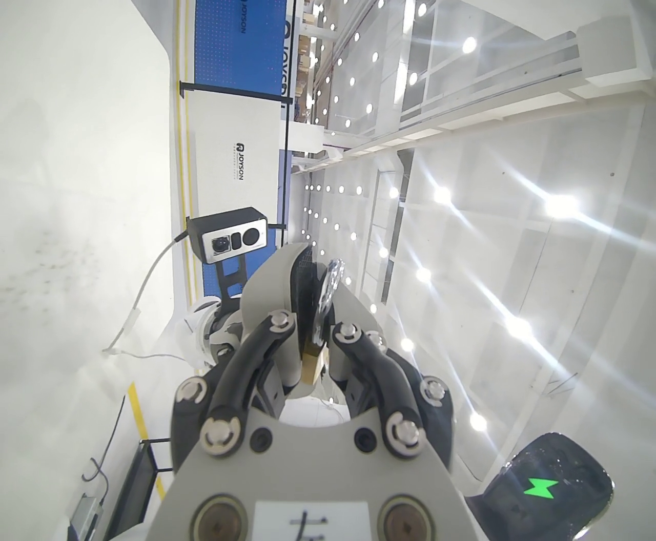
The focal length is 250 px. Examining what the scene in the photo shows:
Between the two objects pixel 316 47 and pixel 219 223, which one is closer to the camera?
pixel 219 223

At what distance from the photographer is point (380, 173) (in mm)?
6431

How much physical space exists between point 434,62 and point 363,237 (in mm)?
4146

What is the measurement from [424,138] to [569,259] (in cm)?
355.1

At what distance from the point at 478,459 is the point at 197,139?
24.395 feet

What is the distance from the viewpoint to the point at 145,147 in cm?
40.8

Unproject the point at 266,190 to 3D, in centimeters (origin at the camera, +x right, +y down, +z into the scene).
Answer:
(-68.2, -104.7, 316.7)

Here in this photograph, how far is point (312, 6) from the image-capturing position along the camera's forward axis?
5401 millimetres

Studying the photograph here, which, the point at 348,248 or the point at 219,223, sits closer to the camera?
the point at 219,223

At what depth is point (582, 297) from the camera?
344.5 cm

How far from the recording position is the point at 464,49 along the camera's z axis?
13.108 ft

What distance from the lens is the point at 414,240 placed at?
5.80m

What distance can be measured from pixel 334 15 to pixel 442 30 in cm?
292.4

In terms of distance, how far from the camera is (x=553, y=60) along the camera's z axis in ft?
10.50

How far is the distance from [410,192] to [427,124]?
5.028 feet

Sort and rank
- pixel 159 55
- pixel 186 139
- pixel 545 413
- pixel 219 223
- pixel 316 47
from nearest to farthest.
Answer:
pixel 219 223, pixel 159 55, pixel 186 139, pixel 545 413, pixel 316 47

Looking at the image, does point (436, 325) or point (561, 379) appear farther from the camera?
point (436, 325)

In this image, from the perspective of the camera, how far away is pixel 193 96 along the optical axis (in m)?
2.69

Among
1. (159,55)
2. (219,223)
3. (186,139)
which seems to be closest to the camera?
(219,223)

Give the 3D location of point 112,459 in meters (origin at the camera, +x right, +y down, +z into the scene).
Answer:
(-1.321, 1.206, 1.435)

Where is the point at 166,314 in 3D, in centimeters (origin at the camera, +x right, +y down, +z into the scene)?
(-36.4, 10.4, 57.5)

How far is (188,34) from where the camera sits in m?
2.43

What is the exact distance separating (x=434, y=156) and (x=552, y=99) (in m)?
2.15
